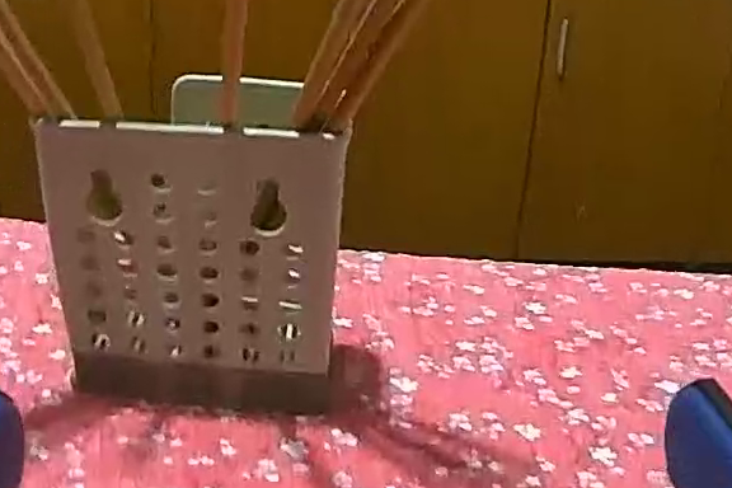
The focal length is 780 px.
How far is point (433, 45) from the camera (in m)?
1.471
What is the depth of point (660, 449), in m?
0.346
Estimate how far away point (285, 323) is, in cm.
34.6
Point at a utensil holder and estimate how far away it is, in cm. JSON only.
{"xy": [197, 239], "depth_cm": 32.6}
